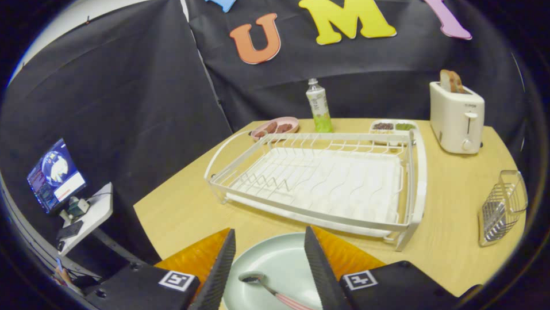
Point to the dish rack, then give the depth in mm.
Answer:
[319, 179], 416 mm

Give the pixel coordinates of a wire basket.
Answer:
(503,208)

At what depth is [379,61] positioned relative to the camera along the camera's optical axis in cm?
52.9

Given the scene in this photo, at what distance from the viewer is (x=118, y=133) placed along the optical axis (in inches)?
24.76

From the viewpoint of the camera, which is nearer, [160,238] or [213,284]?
[213,284]

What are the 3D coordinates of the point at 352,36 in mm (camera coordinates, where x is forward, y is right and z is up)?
(522, 302, 528)

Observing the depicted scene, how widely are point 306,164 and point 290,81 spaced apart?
511mm

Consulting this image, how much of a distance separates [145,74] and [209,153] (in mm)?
601

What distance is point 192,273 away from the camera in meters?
0.071

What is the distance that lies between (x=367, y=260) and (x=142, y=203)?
2.325 feet

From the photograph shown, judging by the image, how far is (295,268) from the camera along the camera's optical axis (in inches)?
8.90

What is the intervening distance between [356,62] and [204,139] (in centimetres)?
89.5

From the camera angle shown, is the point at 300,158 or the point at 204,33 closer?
the point at 300,158

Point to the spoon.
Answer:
[279, 295]

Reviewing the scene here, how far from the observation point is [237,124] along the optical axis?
43.38 inches

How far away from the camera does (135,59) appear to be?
59.9 centimetres

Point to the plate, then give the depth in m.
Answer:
[276,260], 0.246 m

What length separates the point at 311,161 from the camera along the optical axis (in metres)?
0.487

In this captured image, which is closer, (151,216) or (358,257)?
(358,257)

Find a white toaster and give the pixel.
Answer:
(456, 116)

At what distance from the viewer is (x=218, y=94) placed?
1.034 meters

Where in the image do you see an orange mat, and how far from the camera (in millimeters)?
[345, 255], 95 millimeters

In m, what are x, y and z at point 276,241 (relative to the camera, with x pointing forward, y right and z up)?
(0.267, 0.002, -0.158)
